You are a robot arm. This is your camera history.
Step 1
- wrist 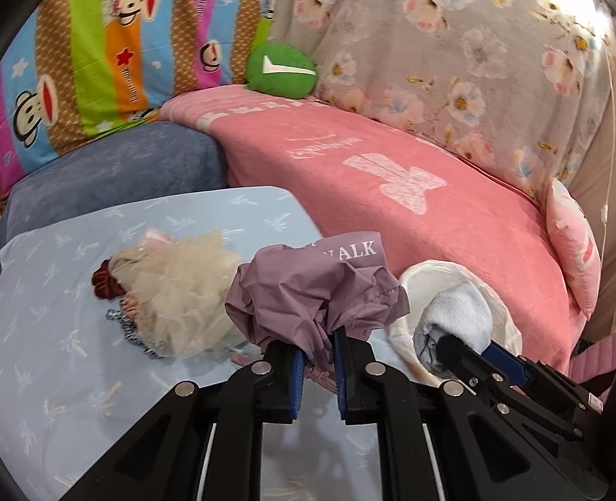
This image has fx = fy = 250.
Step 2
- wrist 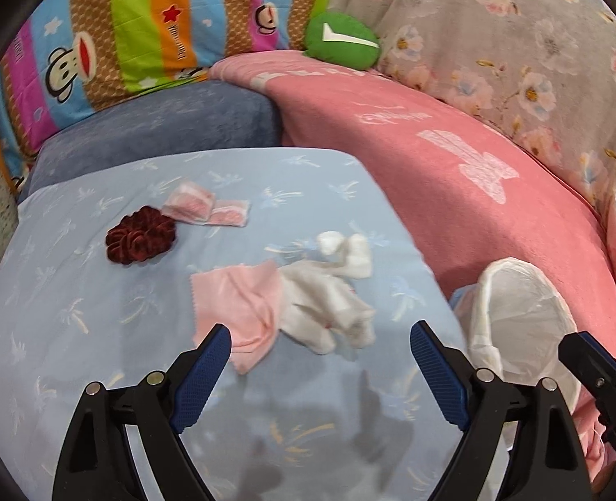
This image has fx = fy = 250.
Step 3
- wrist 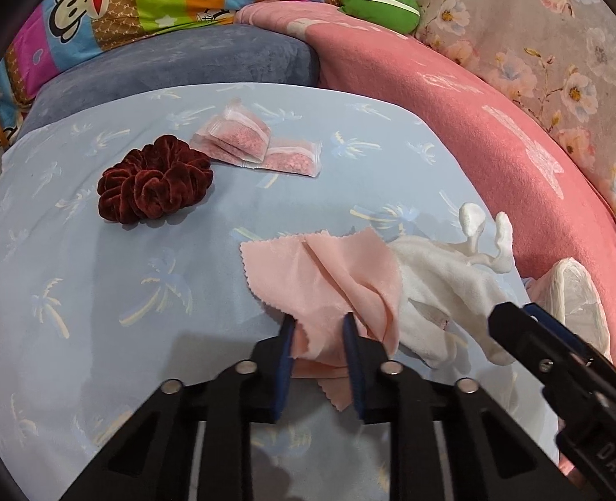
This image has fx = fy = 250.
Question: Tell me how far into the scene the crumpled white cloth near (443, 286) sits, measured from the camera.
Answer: Roughly 120 mm

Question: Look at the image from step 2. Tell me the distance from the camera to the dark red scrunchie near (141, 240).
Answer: Roughly 204 mm

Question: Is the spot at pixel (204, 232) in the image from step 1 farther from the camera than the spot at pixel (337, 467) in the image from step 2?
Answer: Yes

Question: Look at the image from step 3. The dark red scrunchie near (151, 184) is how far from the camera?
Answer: Roughly 119 mm

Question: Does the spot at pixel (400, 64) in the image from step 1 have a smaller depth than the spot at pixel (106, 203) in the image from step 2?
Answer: No

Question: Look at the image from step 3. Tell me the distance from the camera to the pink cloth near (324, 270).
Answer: Roughly 139 mm

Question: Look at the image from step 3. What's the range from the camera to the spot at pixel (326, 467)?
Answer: Roughly 89 mm

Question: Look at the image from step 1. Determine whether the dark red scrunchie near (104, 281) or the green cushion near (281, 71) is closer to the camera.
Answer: The dark red scrunchie

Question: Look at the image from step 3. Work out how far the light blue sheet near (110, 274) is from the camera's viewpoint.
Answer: Roughly 117 mm

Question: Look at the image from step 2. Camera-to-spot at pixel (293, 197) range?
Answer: Roughly 313 mm

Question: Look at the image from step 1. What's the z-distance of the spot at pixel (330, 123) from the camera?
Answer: Roughly 785 mm

